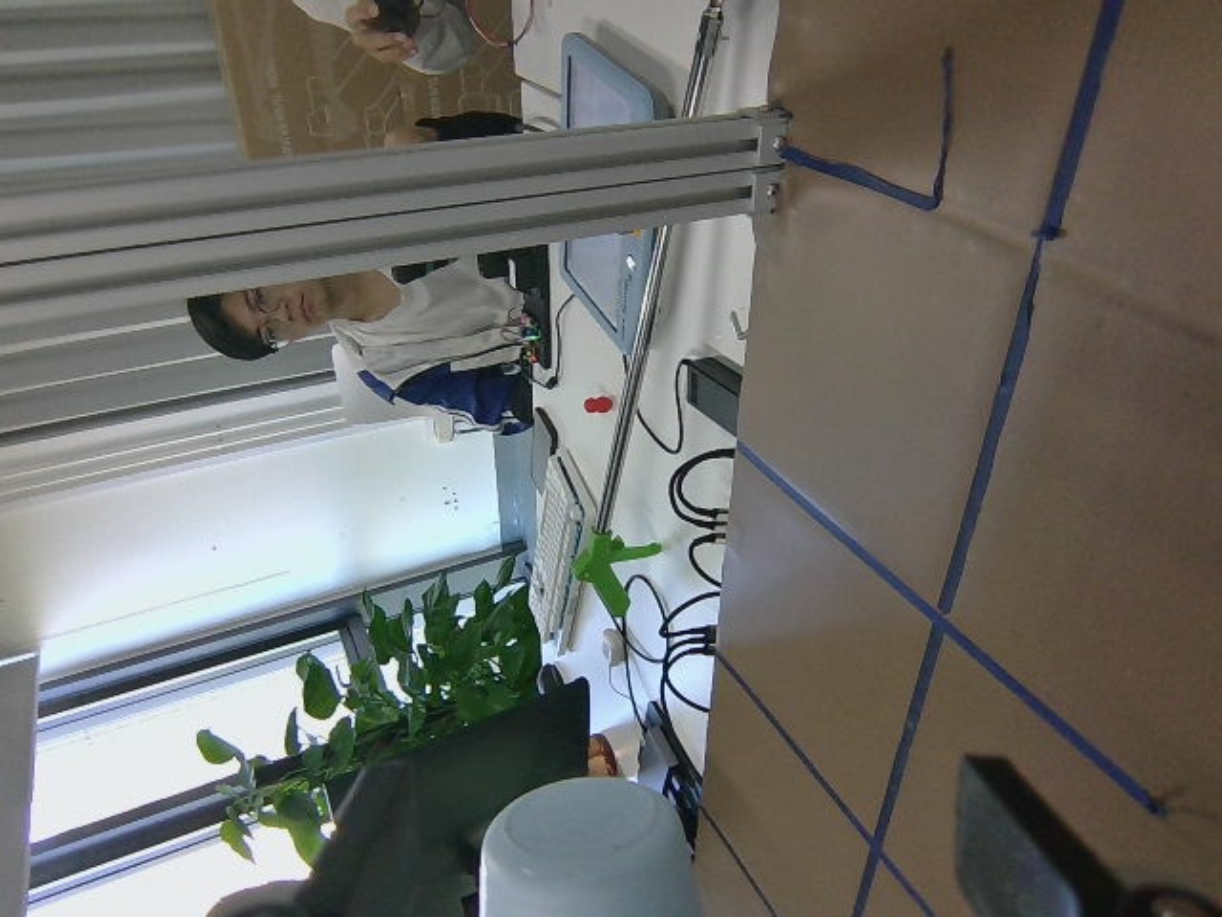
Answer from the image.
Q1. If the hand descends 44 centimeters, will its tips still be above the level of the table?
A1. no

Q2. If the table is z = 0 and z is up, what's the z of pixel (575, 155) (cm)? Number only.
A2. 15.6

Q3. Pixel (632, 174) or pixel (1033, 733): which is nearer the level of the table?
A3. pixel (1033, 733)

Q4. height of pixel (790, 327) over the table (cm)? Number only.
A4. 0.0

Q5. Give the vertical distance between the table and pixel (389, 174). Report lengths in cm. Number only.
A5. 26.6

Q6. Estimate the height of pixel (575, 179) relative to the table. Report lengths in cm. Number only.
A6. 15.7

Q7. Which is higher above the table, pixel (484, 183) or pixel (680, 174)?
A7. pixel (484, 183)

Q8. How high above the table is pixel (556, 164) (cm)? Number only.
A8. 16.8

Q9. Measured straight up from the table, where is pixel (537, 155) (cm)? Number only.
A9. 18.0

